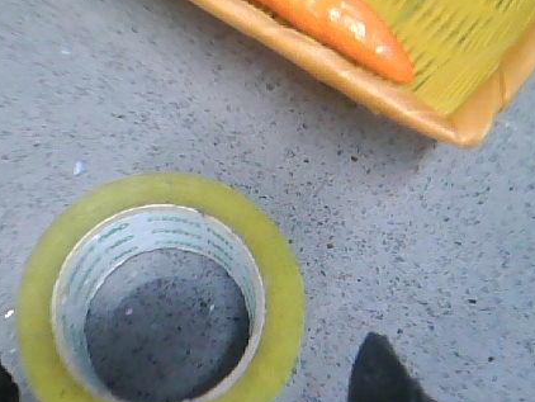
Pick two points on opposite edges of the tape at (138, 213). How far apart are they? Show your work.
True size ≈ 10.9 cm
Edge pixels: (18, 315), (303, 315)
Apparent size = 303 - 18 = 285 px
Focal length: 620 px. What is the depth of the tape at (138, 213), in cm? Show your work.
Distance = focal length · true size / apparent size = 620 · 10.9 / 285 = 23.7 cm
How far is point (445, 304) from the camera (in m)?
0.281
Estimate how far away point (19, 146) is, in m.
0.315
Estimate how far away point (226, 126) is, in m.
0.313
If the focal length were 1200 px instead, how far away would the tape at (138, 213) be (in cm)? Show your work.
Distance = focal length · true size / apparent size = 1200 · 10.9 / 285 = 45.9 cm
